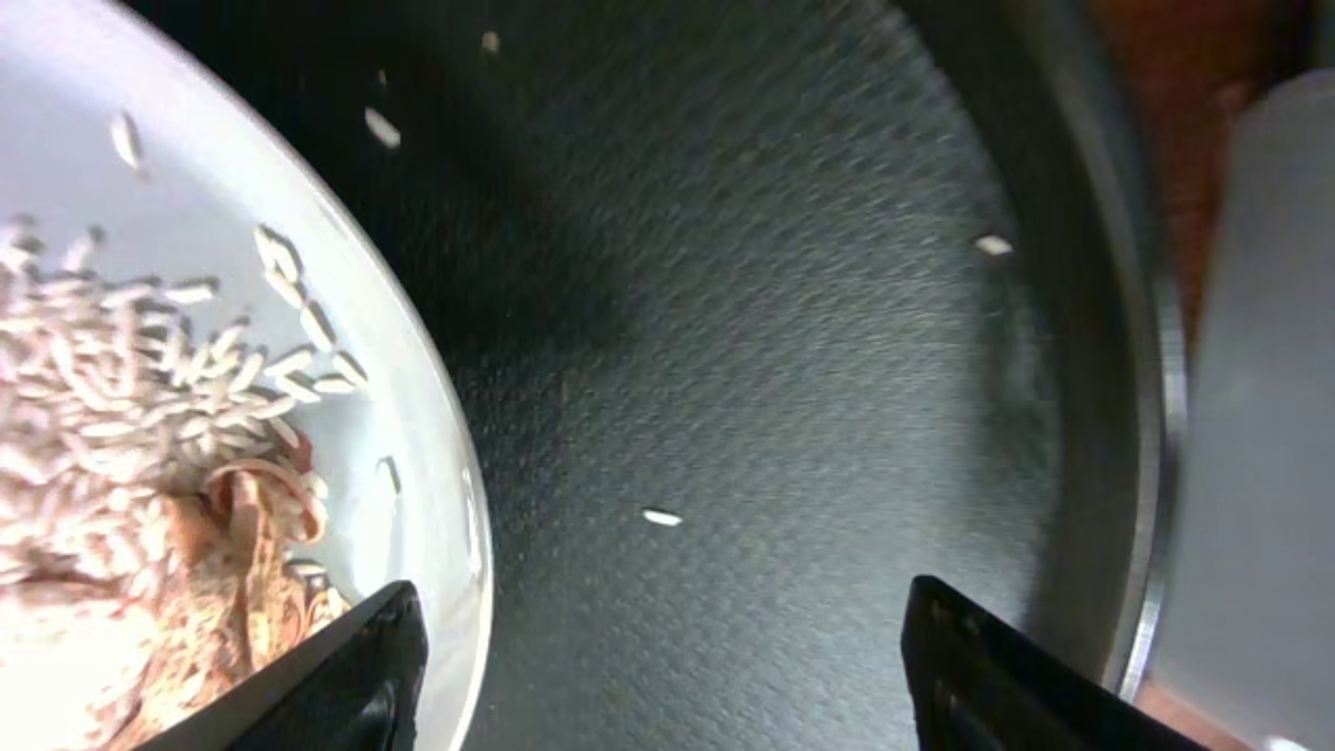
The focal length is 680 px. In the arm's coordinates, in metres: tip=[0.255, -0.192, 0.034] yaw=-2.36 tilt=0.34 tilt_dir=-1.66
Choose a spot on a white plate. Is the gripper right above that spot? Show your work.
White plate: pixel (90, 65)
Going straight down, the gripper lands at: (607, 496)
Error right in the picture ≈ -0.074 m
Error up in the picture ≈ 0.075 m
Picture right, in the arm's axes = (cos(yaw), sin(yaw)) = (cos(-2.36), sin(-2.36)) = (-0.710, -0.704)
Picture up, in the arm's axes = (-sin(yaw), cos(yaw)) = (0.704, -0.710)
Move = error right · picture right + error up · picture up = -0.074 · (-0.710, -0.704) + 0.075 · (0.704, -0.710) = (0.105, -0.001) m
New position = tip + move = (0.255, -0.192) + (0.105, -0.001) = (0.360, -0.193) m
Length of the move = √(0.105² + (-0.001)²) = 0.105 m
Lined up (within 0.02 m)? 0.105 ≥ 0.02, so no
